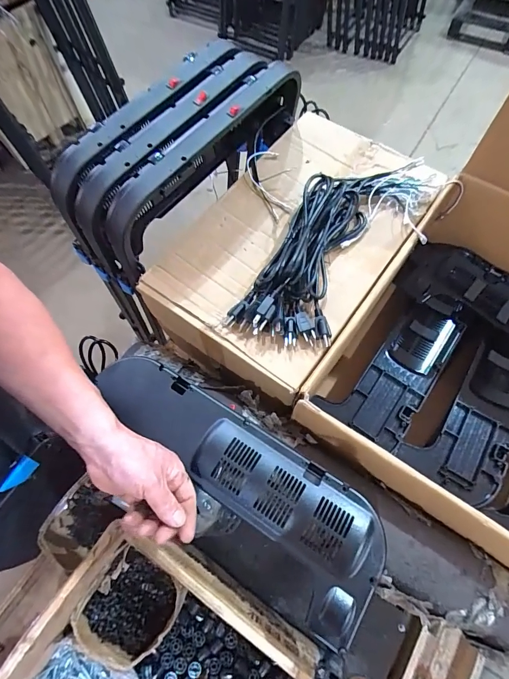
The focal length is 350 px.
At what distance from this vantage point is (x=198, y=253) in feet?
2.112

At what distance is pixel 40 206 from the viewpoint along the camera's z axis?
2026 mm

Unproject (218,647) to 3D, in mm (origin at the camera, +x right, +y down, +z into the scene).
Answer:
(-59, 504, 578)

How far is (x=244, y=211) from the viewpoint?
26.97 inches

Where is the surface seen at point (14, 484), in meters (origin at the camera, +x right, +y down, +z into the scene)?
(-0.334, 0.202, 0.492)

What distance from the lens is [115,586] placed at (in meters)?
0.596

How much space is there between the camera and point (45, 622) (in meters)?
0.475

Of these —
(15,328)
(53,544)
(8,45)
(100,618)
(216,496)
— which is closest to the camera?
(15,328)

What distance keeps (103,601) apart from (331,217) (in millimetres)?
766

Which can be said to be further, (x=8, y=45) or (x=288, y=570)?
(x=8, y=45)

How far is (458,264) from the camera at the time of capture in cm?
72.7

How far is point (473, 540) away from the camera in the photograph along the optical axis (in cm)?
49.6

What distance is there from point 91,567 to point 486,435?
0.687m

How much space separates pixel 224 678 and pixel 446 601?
14.61 inches

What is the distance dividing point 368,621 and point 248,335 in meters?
0.539

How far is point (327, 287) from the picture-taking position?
1.985 feet

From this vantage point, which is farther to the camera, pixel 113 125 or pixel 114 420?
pixel 113 125

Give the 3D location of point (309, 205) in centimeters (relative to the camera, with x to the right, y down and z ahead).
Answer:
(10.5, -25.7, 67.4)

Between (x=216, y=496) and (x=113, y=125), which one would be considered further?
(x=113, y=125)

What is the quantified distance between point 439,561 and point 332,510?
0.548 feet

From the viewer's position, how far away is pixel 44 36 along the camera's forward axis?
1.893m

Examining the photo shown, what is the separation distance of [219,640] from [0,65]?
8.444ft

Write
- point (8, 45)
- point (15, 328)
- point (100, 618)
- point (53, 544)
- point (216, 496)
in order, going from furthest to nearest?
point (8, 45)
point (53, 544)
point (100, 618)
point (216, 496)
point (15, 328)
